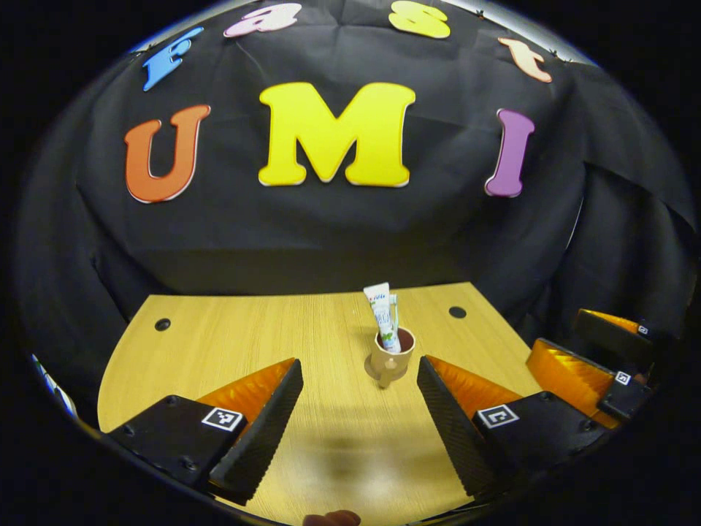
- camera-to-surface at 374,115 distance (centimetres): 29.9
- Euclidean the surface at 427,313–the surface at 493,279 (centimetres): 24.7
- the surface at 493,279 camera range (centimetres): 52.6
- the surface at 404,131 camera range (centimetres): 31.8
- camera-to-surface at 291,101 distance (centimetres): 27.6
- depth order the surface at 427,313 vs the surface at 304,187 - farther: surface at 427,313
